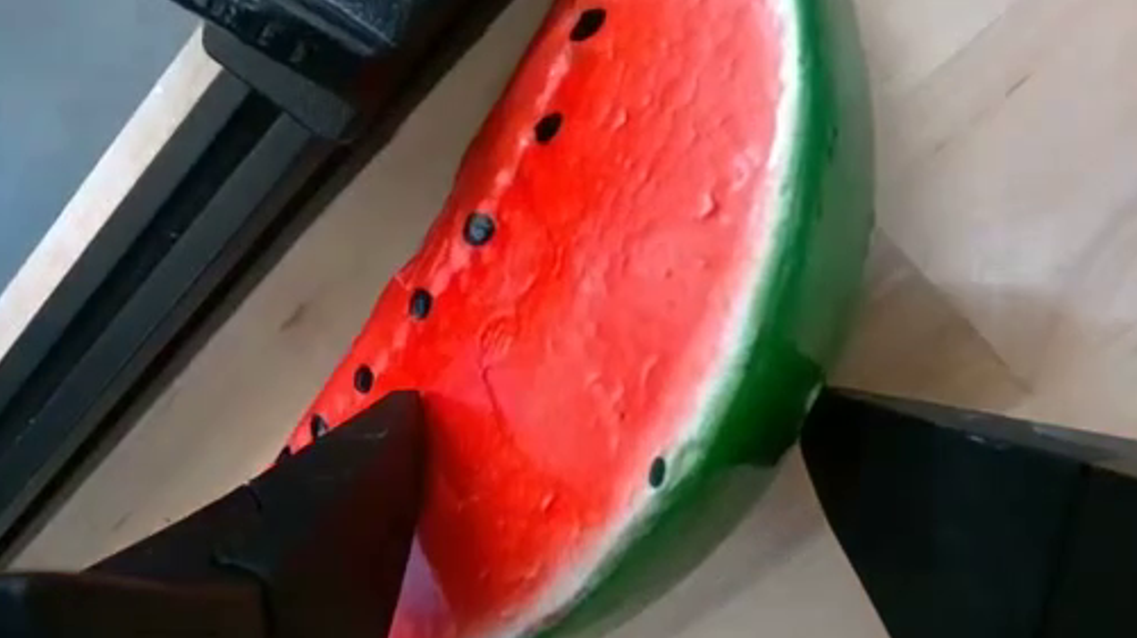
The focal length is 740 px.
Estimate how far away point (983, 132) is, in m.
0.100
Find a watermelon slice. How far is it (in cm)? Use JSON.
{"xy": [647, 269], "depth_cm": 8.7}
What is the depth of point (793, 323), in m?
0.082
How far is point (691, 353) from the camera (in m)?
0.082
